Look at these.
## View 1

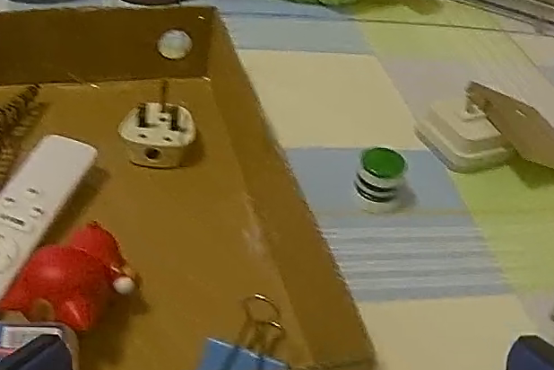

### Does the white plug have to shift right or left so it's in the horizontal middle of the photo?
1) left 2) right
2

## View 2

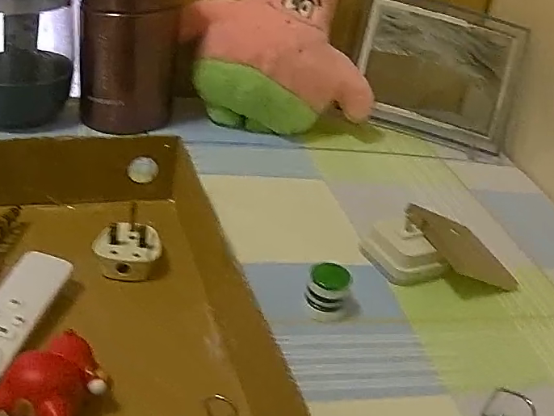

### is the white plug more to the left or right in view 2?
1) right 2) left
2

